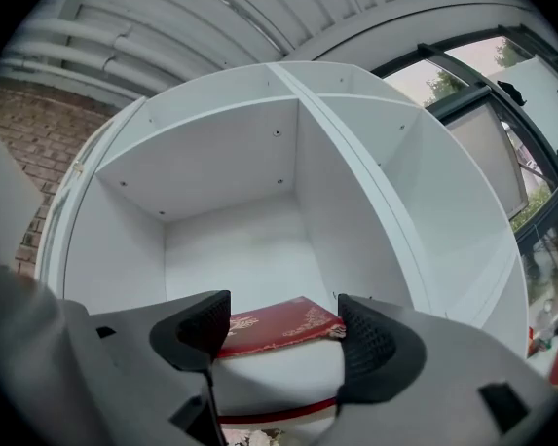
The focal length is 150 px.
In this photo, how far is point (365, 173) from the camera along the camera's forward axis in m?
0.116

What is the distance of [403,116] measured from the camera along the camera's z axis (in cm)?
21.3

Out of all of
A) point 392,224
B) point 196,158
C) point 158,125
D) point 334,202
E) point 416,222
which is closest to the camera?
point 392,224

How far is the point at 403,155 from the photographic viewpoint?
0.291 meters

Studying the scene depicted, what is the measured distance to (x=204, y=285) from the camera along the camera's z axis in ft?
1.049

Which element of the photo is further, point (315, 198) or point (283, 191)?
point (283, 191)

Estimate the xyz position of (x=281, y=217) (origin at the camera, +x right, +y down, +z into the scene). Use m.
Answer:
(0.007, -0.014, 0.375)

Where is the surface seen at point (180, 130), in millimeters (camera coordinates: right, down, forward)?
(-151, -140, 179)

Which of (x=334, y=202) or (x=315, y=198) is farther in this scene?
(x=315, y=198)

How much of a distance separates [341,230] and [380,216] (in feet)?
0.238

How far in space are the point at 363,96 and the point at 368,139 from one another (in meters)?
0.105

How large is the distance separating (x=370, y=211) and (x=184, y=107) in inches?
22.89

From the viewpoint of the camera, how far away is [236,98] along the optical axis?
38.1 cm

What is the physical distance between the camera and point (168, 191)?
0.280m

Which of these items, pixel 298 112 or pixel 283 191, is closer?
pixel 298 112

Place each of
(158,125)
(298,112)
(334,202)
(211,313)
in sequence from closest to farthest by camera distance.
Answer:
(211,313)
(334,202)
(298,112)
(158,125)

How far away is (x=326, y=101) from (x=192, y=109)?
0.440 meters

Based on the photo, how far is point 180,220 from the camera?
38.5cm

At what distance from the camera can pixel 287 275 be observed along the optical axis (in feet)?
1.061

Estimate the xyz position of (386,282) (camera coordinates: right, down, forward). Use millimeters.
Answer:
(89, 50, 102)

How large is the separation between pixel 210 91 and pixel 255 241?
0.480m

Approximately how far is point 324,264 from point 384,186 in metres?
0.199

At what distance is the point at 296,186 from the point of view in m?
0.352
